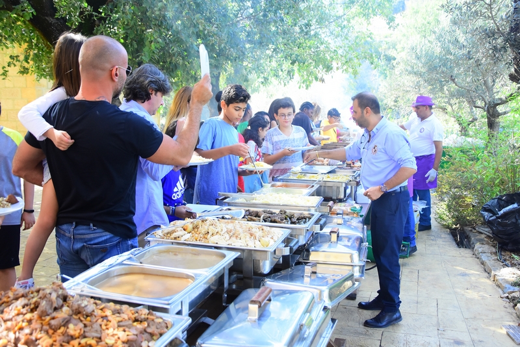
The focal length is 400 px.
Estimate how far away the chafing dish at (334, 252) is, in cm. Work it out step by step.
Endpoints: (304, 249), (364, 270)
Real size ≈ 35.2 cm
Size in pixels = √((364 − 304)² + (270 − 249)²) = 64 px
Distance = focal length × real size ÷ size in pixels = 400 × 35.2 ÷ 64 = 220.0 cm
